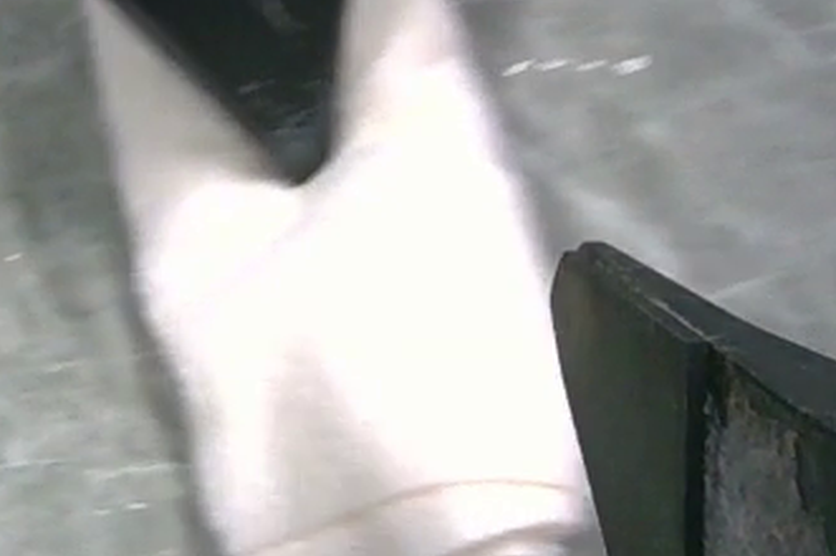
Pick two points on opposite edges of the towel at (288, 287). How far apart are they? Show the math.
Physical span ≈ 9.2 cm
Edges: (153, 328), (530, 214)
Apparent span = √((530 - 153)² + (328 - 214)²) = 394 px
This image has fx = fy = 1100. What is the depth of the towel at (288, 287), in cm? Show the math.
Depth = focal length · physical span / apparent span = 1100 · 9.2 / 394 = 25.7 cm
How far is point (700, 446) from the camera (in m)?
0.10
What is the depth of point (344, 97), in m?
0.26
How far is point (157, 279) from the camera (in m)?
0.26
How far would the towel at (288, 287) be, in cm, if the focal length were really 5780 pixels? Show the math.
Depth = focal length · physical span / apparent span = 5780 · 9.2 / 394 = 135.0 cm
